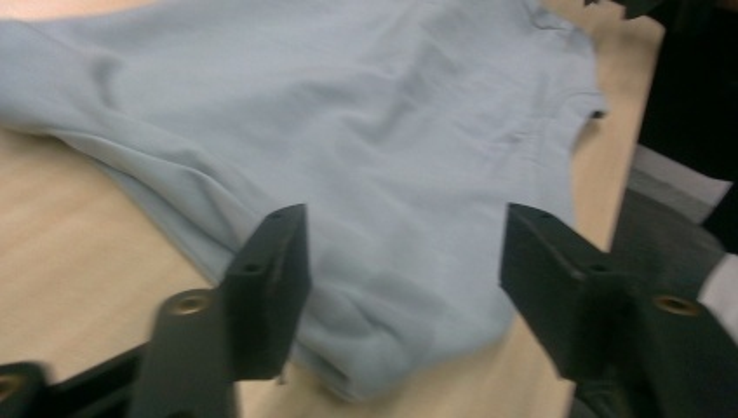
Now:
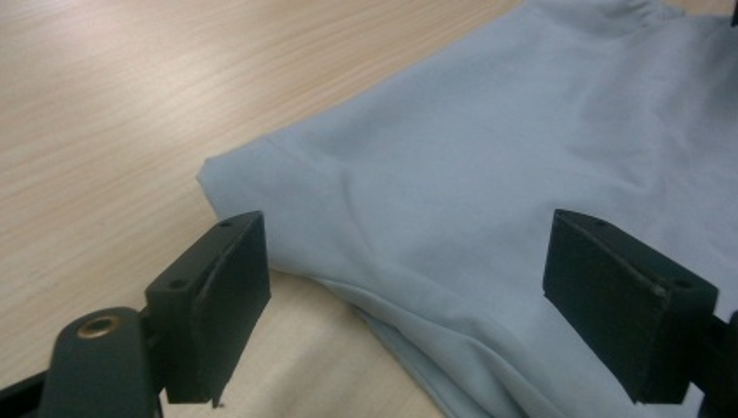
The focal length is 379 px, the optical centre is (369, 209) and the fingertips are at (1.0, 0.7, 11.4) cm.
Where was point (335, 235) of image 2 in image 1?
[70, 92]
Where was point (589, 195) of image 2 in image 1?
[344, 79]
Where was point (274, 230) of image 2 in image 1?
[2, 87]
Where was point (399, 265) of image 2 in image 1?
[137, 119]
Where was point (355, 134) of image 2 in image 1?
[135, 32]
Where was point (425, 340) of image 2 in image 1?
[148, 173]
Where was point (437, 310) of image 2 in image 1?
[160, 147]
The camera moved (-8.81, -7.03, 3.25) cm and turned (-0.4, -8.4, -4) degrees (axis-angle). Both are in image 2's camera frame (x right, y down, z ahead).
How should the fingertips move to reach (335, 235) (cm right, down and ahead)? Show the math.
Match in image 1: (70, 92)
Lens distortion: small
Corrected for the turn = (70, 92) rotated by (0.4, 8.4, 4) degrees = (159, 83)
Shift in x = 159 - 335 = -176 px
Pixels from centre = 159 - 369 = -210 px
Depth = (focal length * move right - pixels from centre * move ahead) / shift = (379 * (-8.81) - (-210) * 3.25) / (-176) = (-3338.99 - (-682.5)) / (-176) = -2656.49 / (-176) = 15.1 cm
Right of the camera = (x - centre x) * depth / focal length = (335 - 369) * 15.1 / 379 = -1.4 cm
Down from the camera = (y - centre y) * depth / focal length = (235 - 209) * 15.1 / 379 = 1.0 cm
From the fingertips = (right, down, depth) - fingertips = (-1.4, 1.0, 15.1) - (1.0, 0.7, 11.4) = (-2.4, 0.3, 3.7) cm
If I closed now, would that point be between the fingertips? no
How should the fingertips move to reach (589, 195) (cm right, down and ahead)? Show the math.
Match in image 1: (344, 79)
Lens distortion: small
Corrected for the turn = (344, 79) rotated by (0.4, 8.4, 4) degrees = (409, 76)
Shift in x = 409 - 589 = -180 px
Pixels from centre = 409 - 369 = 40 px
Depth = (focal length * move right - pixels from centre * move ahead) / shift = (379 * (-8.81) - 40 * 3.25) / (-180) = (-3338.99 - 130) / (-180) = -3468.99 / (-180) = 19.3 cm
Right of the camera = (x - centre x) * depth / focal length = (589 - 369) * 19.3 / 379 = 11.2 cm
Down from the camera = (y - centre y) * depth / focal length = (195 - 209) * 19.3 / 379 = -0.7 cm
From the fingertips = (right, down, depth) - fingertips = (11.2, -0.7, 19.3) - (1.0, 0.7, 11.4) = (10.2, -1.4, 7.9) cm
If I closed now, would that point be between the fingertips? no
